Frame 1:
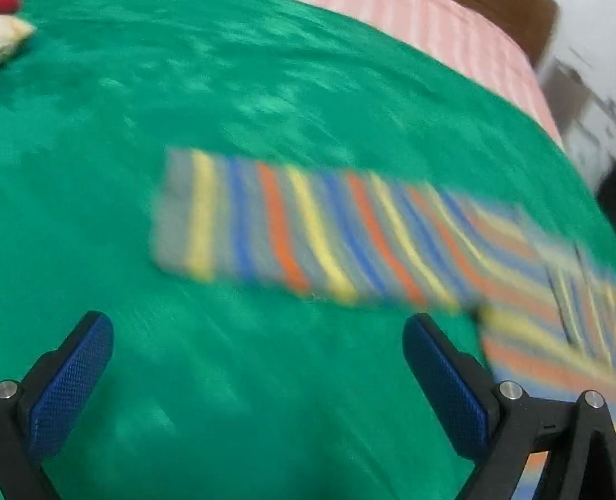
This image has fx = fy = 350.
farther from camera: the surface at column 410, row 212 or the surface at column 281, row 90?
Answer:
the surface at column 281, row 90
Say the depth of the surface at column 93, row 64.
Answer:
about 28.5 centimeters
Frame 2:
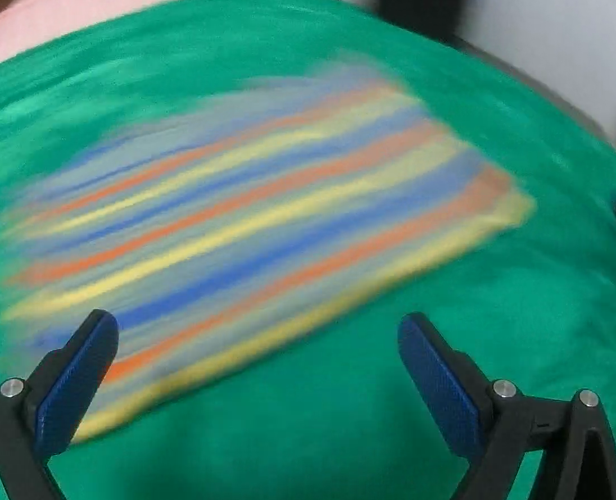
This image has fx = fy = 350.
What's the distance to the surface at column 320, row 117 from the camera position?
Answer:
about 30.9 centimeters
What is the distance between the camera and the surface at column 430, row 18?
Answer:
about 136.6 centimeters
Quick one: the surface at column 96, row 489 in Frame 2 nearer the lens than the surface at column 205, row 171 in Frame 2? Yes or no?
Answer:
yes
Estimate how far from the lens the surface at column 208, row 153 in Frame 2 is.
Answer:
about 27.1 centimeters
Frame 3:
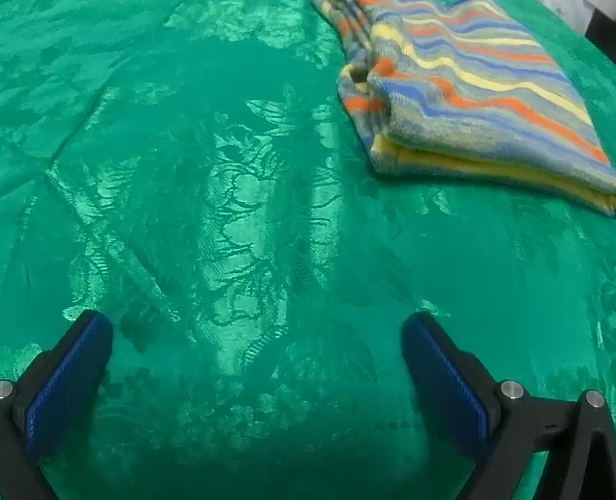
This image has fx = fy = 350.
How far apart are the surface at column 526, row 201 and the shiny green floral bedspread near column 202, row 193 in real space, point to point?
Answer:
about 16.5 centimeters
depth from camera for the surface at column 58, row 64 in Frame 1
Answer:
about 26.5 centimeters
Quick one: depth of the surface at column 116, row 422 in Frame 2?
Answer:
about 14.3 centimeters
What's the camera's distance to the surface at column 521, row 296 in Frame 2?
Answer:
about 20.7 centimeters
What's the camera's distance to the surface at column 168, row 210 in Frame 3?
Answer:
about 12.2 centimeters
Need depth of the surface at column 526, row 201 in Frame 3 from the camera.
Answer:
about 16.0 centimeters
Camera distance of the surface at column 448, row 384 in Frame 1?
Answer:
about 8.0 centimeters
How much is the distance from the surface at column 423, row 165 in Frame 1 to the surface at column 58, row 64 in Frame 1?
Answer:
about 43.6 centimeters
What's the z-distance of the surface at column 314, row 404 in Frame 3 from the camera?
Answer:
about 9.7 centimeters
